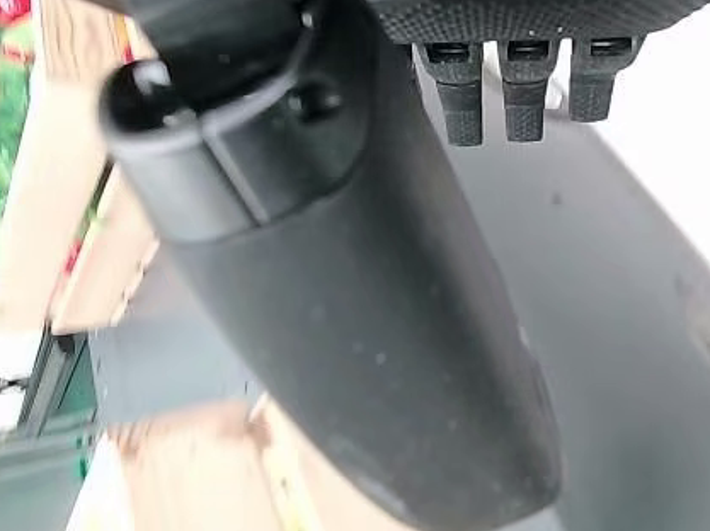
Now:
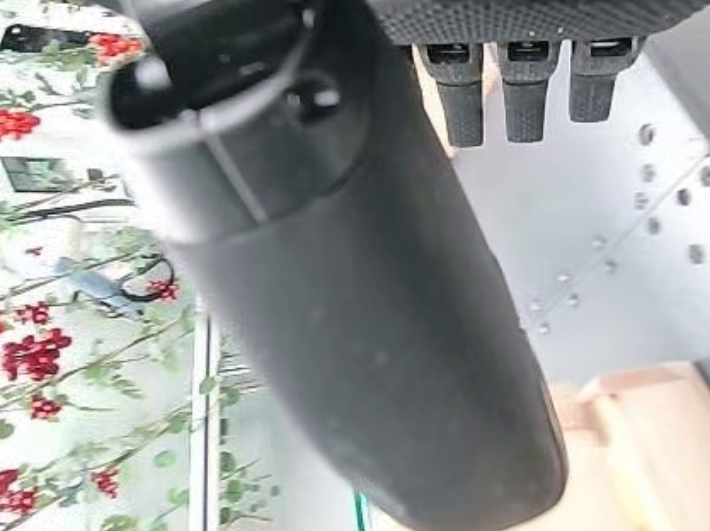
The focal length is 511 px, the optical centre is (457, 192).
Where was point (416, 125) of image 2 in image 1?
on the gripper
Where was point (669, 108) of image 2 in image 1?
hidden
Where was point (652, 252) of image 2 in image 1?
hidden
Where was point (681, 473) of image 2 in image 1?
hidden
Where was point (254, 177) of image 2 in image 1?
on the gripper
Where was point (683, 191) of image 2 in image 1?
hidden
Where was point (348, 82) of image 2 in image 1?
on the gripper
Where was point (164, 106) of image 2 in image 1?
on the gripper
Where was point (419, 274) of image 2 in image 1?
on the gripper
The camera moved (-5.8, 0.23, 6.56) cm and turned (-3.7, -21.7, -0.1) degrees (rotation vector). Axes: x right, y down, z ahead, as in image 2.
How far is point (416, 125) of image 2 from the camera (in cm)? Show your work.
Same point in image 1: it moves with the camera, so can't triangulate
Depth by eye ~ 6.8 cm
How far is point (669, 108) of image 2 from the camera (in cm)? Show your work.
Same point in image 1: hidden, so can't triangulate
Depth by eye ~ 31.4 cm
